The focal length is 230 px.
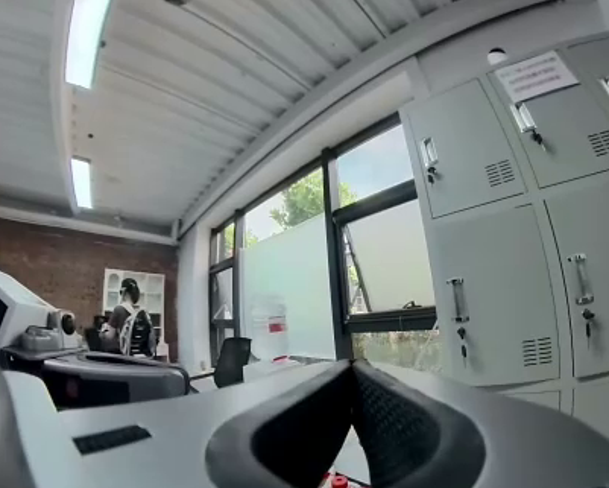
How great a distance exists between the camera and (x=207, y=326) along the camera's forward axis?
11.136 feet

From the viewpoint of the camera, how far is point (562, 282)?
0.968 ft

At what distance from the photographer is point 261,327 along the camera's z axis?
57.52 inches

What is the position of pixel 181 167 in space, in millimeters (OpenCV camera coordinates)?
(-1511, -901, 2663)

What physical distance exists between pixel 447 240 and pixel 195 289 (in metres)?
3.585

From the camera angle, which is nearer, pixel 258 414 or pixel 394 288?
pixel 258 414

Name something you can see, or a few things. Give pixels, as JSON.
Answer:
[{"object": "doors", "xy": [577, 266]}]

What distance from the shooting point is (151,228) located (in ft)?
12.987

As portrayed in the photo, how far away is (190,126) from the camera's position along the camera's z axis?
206.0cm

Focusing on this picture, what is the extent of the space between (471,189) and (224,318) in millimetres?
3371

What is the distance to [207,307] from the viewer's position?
346.7 centimetres

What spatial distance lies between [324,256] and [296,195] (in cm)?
80.1

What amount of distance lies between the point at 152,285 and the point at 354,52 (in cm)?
432.5

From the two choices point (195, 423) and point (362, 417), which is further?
point (362, 417)

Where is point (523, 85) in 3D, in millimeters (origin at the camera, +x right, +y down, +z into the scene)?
(586, -463, 383)

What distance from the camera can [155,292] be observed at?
147.54 inches

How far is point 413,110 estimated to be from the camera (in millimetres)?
655

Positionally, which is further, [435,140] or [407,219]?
[407,219]
